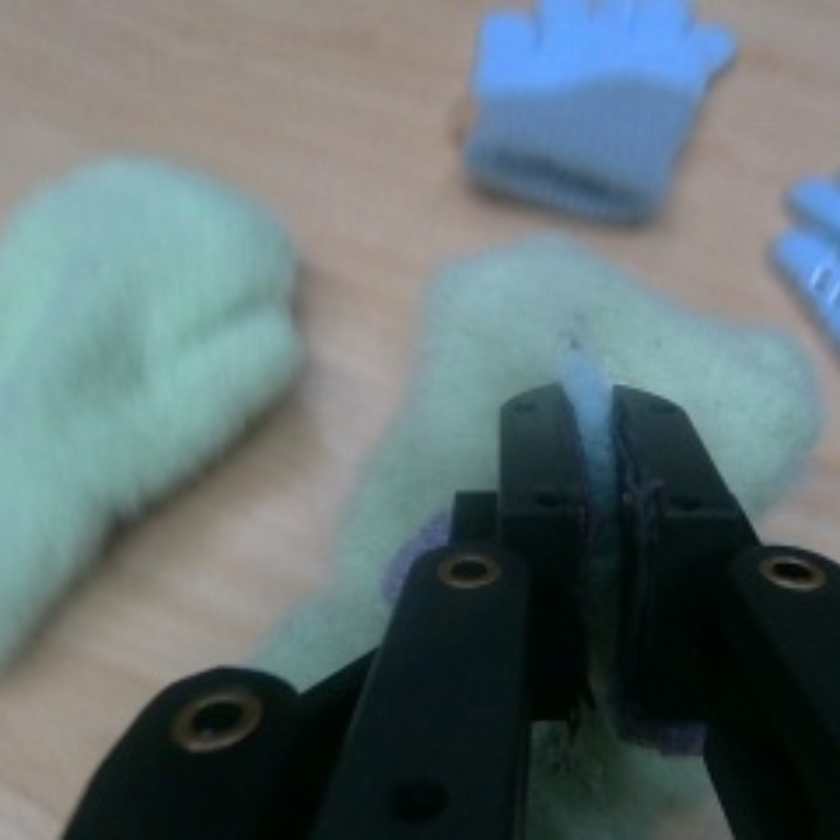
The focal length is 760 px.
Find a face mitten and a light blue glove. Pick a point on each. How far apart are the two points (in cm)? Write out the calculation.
Face mitten: pixel (106, 355), depth ~ 14.7 cm
Light blue glove: pixel (596, 71), depth ~ 23.9 cm
Difference in the image plane ~ 14.4 cm
Depth difference = 23.9 - 14.7 = 9.2 cm
Total distance = sqrt(difference in the image plane**2 + depth difference**2) = sqrt(14.4**2 + 9.2**2) = 17.1 cm
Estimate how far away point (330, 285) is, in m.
0.19
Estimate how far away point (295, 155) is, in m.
0.22
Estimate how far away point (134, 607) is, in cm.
14.4
